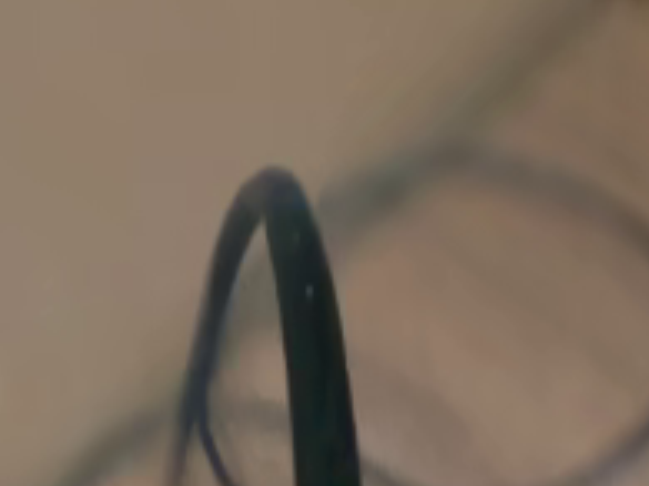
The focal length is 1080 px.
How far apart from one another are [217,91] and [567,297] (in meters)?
0.211

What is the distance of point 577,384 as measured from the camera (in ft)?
1.674

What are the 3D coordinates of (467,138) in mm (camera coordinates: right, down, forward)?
(80, -59, 601)

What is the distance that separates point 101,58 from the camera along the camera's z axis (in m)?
0.384

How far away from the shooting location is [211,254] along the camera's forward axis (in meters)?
0.498

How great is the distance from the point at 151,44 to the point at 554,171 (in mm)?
263

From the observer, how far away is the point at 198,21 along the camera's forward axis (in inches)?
16.10

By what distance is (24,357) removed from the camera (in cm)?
44.2

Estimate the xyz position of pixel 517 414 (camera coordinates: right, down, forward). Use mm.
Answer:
(91, 80, 508)

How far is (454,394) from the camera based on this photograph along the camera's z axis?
0.519 m

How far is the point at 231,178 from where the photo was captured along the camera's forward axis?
478mm

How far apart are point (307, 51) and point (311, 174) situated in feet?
0.238

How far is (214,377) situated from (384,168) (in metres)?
0.138

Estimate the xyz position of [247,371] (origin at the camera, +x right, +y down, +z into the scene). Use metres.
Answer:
(-0.038, 0.064, 0.544)

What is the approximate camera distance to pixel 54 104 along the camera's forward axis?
381mm

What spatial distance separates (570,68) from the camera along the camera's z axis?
0.618m
